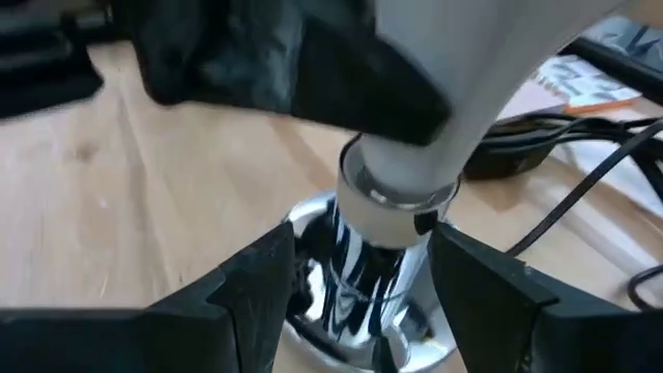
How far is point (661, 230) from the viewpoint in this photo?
19.9cm

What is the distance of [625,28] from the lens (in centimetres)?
34.2

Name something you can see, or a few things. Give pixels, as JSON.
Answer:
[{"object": "shiny silver socket", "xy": [357, 280]}]

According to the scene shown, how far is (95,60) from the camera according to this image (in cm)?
29.4

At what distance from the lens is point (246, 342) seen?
0.06m

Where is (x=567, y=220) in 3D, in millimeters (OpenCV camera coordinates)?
(143, 20, 202)

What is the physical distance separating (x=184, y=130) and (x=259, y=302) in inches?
7.87

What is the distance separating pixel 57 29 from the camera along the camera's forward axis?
8.5 centimetres

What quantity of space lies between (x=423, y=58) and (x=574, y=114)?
27.4 cm

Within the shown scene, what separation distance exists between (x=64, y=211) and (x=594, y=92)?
39.9cm

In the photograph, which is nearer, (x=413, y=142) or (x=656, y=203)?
(x=413, y=142)

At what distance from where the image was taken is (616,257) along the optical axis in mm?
185

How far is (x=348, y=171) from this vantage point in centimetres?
10.2

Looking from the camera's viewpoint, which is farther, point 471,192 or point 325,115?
point 471,192

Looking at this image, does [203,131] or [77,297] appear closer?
[77,297]

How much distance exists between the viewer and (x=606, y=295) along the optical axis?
0.17 metres

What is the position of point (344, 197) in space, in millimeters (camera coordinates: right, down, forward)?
(4, 3, 105)
